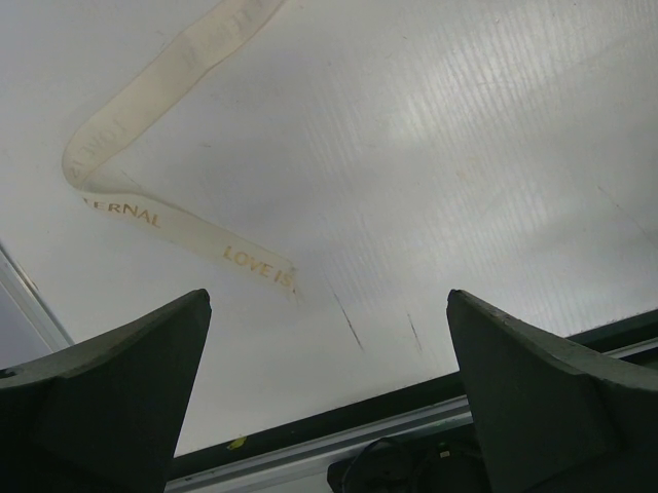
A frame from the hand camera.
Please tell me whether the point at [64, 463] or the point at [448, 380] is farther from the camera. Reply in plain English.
Comparing how far the point at [64, 463] and the point at [448, 380] are from the camera, the farther is the point at [448, 380].

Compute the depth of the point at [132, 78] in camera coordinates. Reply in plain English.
The image puts the point at [132, 78] at a depth of 24.0 cm.

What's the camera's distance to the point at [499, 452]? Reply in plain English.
Relative to the camera, the point at [499, 452] sits at a depth of 10.4 cm.

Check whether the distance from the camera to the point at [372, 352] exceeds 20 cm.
yes

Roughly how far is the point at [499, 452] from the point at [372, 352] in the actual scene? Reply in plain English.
distance from the point at [499, 452] to the point at [372, 352] is roughly 19.2 cm

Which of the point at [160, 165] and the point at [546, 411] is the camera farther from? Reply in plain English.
Comparing how far the point at [160, 165] and the point at [546, 411] are from the camera, the farther is the point at [160, 165].

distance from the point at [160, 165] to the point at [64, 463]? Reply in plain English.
Measured in 3D, the distance from the point at [160, 165] to the point at [64, 463] is 21.9 cm.

